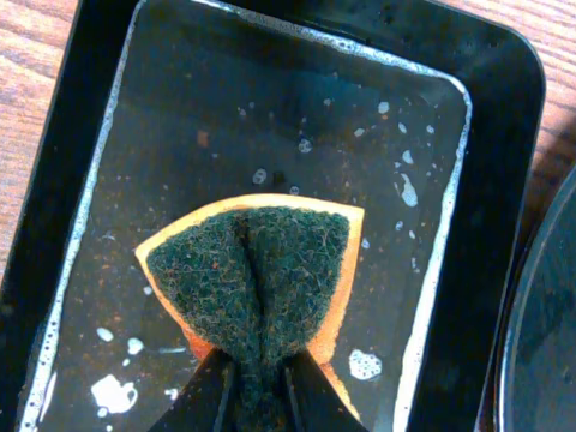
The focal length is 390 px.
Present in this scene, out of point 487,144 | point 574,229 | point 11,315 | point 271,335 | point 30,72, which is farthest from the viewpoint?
point 574,229

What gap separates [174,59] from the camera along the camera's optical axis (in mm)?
174

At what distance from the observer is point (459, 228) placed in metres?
0.198

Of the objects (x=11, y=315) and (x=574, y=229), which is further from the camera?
(x=574, y=229)

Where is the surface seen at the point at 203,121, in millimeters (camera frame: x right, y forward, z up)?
(-39, 176, 43)

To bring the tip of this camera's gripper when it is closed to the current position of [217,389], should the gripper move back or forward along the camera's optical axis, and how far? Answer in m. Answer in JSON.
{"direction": "back", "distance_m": 0.029}

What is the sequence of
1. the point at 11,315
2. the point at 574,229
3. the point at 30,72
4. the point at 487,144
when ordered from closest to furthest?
1. the point at 11,315
2. the point at 30,72
3. the point at 487,144
4. the point at 574,229

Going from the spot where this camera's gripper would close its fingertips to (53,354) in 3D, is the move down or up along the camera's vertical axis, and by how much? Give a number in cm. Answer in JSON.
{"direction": "down", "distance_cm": 2.5}

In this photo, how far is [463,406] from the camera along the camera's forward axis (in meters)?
0.172

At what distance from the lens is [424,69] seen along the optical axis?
0.201 m

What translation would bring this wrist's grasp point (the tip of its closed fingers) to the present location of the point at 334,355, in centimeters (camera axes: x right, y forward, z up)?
(3.0, 9.3, -3.3)

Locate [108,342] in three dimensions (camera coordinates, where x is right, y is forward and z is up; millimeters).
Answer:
(-78, 164, -55)

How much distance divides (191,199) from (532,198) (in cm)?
18.1

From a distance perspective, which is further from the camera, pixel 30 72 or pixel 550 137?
pixel 550 137

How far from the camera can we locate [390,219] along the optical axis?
0.196 metres

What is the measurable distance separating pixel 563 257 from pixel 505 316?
5.7cm

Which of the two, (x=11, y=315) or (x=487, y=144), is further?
(x=487, y=144)

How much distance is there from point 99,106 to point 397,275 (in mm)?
159

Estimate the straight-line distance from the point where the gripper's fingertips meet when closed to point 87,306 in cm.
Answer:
10.4

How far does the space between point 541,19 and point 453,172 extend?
104 mm

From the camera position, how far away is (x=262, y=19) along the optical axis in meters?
0.183

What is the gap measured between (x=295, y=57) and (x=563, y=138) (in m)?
0.157

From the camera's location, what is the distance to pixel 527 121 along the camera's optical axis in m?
0.174

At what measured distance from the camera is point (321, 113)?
189mm

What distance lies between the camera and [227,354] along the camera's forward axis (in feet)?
0.265

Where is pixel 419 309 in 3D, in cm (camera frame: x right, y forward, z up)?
(6.5, 19.8, -4.6)
